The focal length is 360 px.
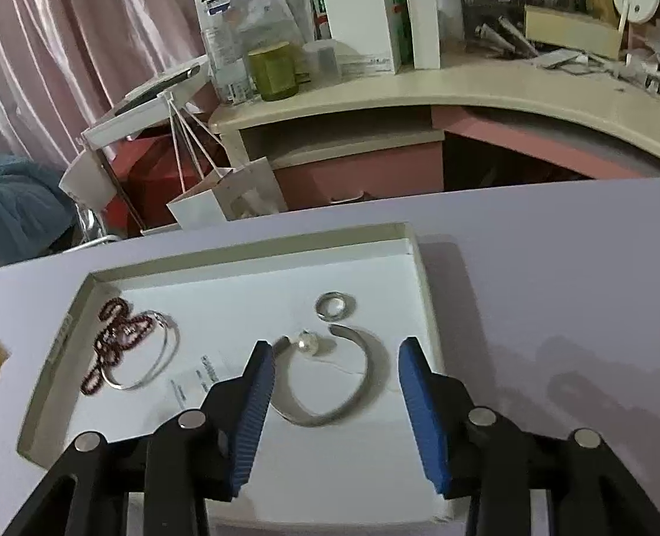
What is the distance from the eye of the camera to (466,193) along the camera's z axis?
29.7cm

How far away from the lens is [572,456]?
2.37 inches

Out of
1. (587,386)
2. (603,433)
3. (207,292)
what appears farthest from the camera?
(207,292)

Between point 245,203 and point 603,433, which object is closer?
point 603,433

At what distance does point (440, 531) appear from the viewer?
13.5cm

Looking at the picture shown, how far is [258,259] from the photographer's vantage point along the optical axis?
0.28 metres

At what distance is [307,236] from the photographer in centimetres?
26.4

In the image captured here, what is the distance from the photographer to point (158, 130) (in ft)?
2.53

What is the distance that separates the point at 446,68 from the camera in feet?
1.88

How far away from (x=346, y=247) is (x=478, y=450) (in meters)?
0.20

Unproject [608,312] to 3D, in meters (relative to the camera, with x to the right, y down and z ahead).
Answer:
(0.182, 0.031, 0.187)

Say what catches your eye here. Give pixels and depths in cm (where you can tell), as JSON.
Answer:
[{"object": "pearl", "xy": [308, 344], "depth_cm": 22.6}, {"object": "ring", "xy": [334, 303]}, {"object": "silver cuff bangle", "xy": [332, 387]}]

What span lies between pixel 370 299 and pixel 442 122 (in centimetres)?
46.2

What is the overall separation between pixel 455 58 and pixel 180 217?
0.61 meters

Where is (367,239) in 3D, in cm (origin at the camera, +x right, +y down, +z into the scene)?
(2.6, -2.0, 25.8)

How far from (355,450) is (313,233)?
0.15m

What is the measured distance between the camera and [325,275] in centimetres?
26.2

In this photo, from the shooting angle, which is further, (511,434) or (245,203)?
(245,203)
